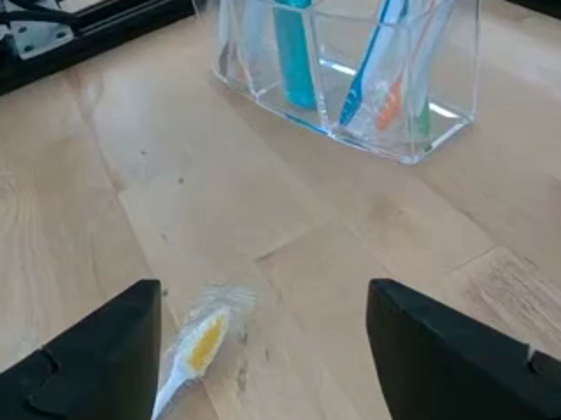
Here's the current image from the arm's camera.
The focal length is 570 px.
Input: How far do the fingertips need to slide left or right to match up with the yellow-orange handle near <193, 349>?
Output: 1.7 cm to the left
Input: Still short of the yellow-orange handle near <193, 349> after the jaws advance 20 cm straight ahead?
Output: No
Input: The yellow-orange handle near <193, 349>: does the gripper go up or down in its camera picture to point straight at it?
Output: Down
